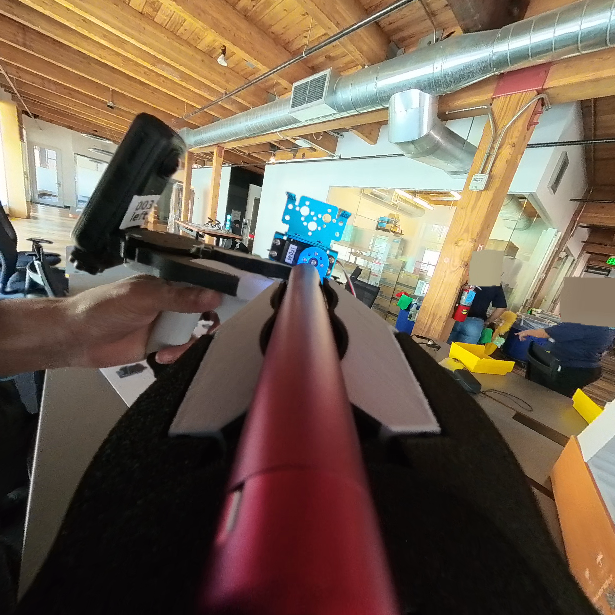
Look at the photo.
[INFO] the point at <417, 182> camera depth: 4.2 m.
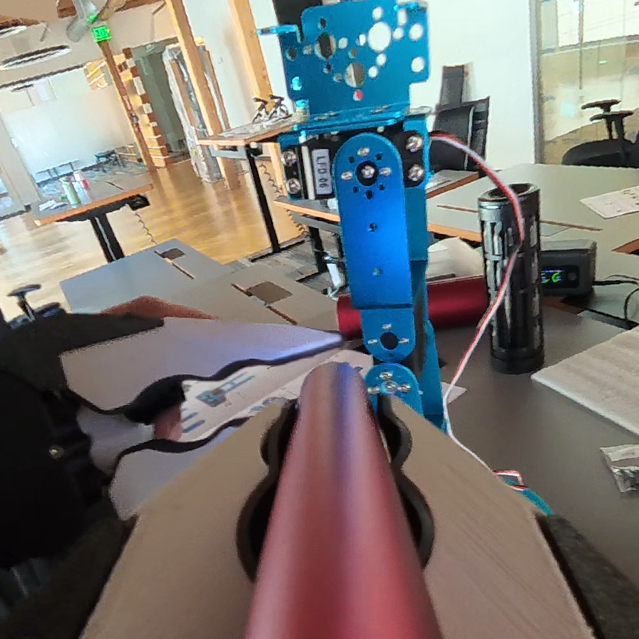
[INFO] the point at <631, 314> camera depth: 0.7 m.
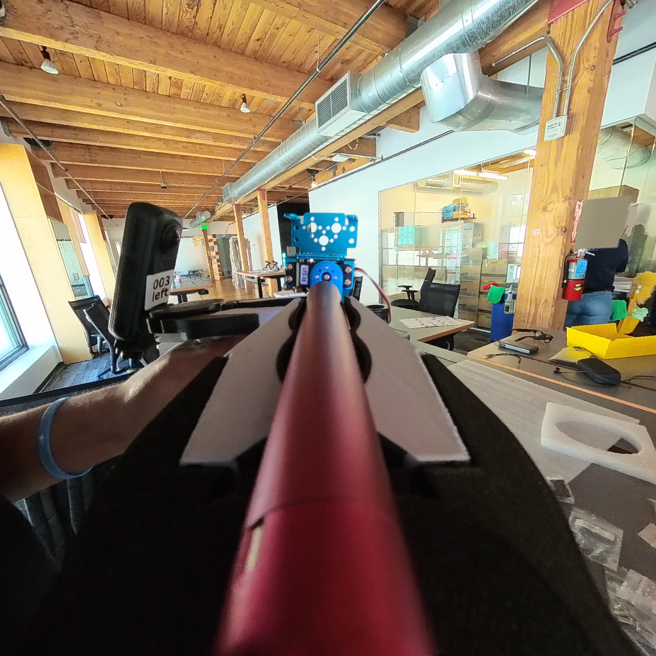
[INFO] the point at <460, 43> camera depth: 2.0 m.
